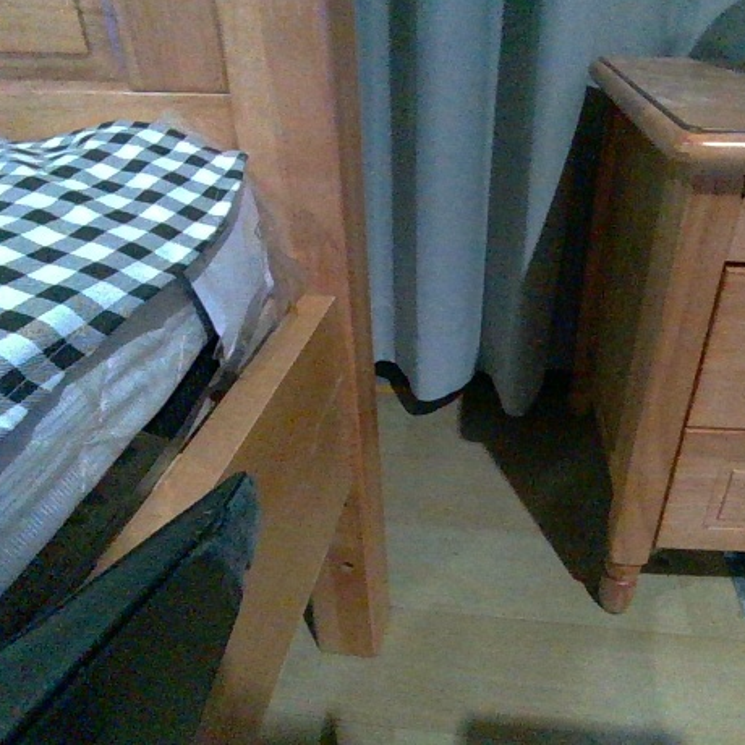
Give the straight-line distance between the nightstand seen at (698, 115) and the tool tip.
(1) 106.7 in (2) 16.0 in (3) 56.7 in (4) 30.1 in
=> (2) 16.0 in
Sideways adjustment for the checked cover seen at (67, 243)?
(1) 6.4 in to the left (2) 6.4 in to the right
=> (1) 6.4 in to the left
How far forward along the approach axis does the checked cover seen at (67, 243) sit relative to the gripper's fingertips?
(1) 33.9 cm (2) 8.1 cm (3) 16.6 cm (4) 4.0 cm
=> (3) 16.6 cm
